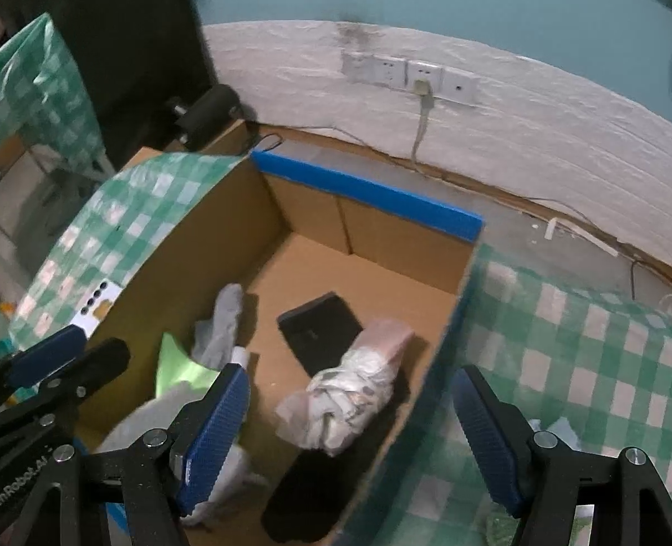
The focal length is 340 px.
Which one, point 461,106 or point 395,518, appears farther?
point 461,106

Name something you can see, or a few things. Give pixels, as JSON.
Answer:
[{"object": "towel", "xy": [143, 423]}]

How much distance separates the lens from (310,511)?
0.221 metres

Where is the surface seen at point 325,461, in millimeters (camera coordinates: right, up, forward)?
(-10, -149, 243)

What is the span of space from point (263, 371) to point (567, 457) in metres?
0.274

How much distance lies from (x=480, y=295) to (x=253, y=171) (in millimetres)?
247

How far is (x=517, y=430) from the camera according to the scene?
0.241 ft

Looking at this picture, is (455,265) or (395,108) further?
(395,108)

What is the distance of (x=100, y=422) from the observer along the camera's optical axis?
237 mm

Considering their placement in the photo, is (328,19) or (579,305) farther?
(328,19)

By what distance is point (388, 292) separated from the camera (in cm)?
32.4

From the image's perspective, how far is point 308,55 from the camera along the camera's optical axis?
0.780 meters

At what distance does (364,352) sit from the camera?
24.0 centimetres

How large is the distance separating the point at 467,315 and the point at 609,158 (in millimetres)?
638

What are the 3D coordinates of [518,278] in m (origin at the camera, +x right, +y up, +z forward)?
(0.177, -0.004, 0.301)

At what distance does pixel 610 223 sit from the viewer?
2.234ft

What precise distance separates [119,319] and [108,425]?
0.111m

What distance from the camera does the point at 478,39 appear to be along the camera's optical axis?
1.767ft
